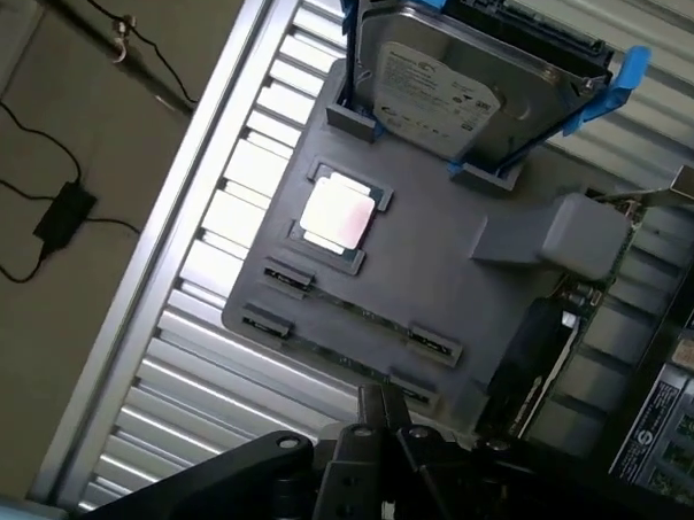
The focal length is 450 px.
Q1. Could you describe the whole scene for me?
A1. A dark gripper comes in from the bottom edge above a grey fixture on a slatted silvery metal surface. The fixture holds a shiny square chip, two long thin memory sticks and a hard drive in a caddy with blue parts, with more electronic parts at the right. On the left, past the metal edge, black cables and a small black box lie on a brownish floor.

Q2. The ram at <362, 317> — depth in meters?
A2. about 0.318 metres

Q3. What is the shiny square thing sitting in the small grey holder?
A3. A computer processor (CPU).

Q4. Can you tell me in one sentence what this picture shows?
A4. A robot gripper reaches over a grey tray holding computer parts on a ribbed metal surface.

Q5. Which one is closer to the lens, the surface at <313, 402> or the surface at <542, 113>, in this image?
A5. the surface at <542, 113>

